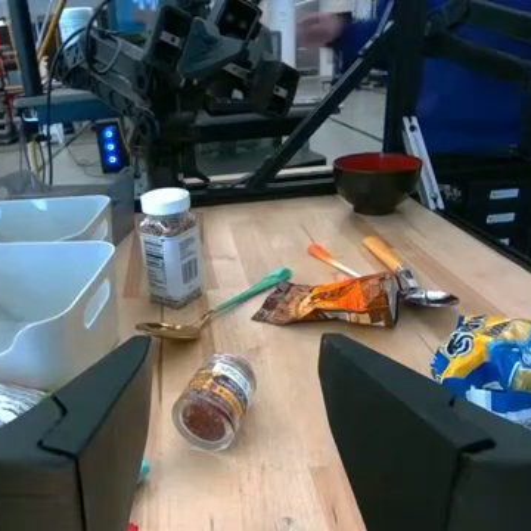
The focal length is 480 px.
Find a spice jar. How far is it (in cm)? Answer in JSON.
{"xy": [214, 400], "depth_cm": 28.2}
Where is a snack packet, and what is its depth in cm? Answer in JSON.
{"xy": [356, 300], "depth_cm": 39.4}
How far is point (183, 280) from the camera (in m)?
0.447
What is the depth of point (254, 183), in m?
0.733
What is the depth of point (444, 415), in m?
0.067
